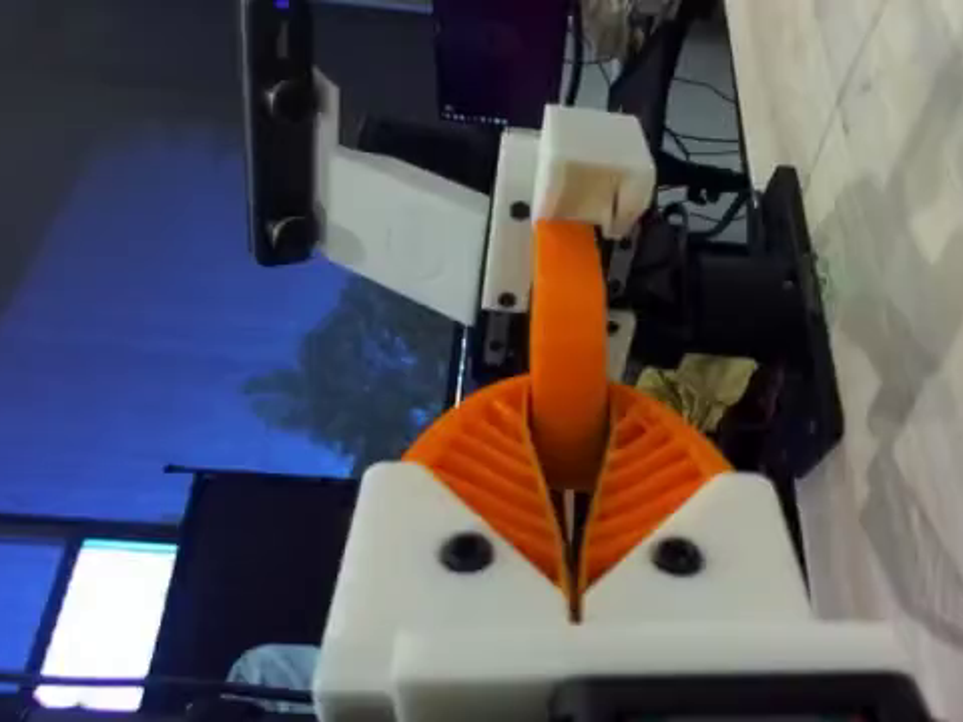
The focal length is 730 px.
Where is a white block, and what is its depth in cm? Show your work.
Location: (590, 161)
Edge pixels: (539, 164), (654, 181)
Apparent size = sqrt((654 - 539)^2 + (181 - 164)^2) = 116 px
Physical size: about 3.5 cm
Distance from the camera = focal length * physical size / apparent size = 730 * 3.5 / 116 = 22.0 cm
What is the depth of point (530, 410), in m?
0.18
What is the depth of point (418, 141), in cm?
36.4
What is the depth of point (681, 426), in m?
0.17
